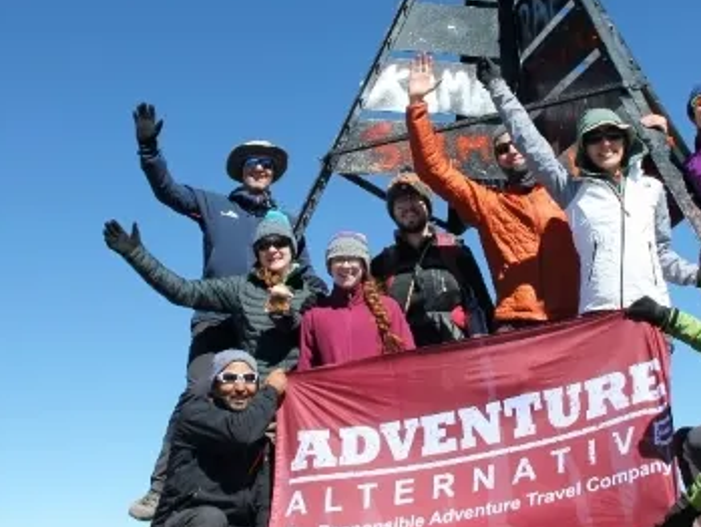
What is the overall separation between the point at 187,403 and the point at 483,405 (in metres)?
1.75

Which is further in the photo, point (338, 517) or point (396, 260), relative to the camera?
point (396, 260)

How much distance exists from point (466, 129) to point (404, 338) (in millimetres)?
3443

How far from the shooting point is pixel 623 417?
627 cm

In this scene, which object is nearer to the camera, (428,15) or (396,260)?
(396,260)

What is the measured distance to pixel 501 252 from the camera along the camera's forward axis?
23.0ft

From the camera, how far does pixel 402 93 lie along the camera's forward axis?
970 cm

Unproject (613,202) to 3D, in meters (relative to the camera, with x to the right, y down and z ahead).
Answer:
(1.62, -0.38, 6.56)

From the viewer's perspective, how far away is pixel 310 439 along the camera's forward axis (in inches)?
261

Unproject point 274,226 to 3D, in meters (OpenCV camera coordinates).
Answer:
(-0.52, -0.26, 7.44)

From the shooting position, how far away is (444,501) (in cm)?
633

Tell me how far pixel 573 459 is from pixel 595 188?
167cm

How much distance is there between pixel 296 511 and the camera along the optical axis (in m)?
6.45

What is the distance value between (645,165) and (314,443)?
10.1ft

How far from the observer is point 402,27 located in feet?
31.7

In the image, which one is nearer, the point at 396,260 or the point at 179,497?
the point at 179,497

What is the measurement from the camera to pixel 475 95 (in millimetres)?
10155

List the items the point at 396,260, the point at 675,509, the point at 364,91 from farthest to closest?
the point at 364,91
the point at 396,260
the point at 675,509

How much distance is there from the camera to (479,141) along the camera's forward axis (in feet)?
32.6

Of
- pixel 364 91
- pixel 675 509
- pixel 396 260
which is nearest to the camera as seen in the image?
pixel 675 509

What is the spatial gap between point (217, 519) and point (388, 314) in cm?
167

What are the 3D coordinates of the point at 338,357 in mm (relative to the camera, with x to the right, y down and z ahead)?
(-72, 590, 6940)

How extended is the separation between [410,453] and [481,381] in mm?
599
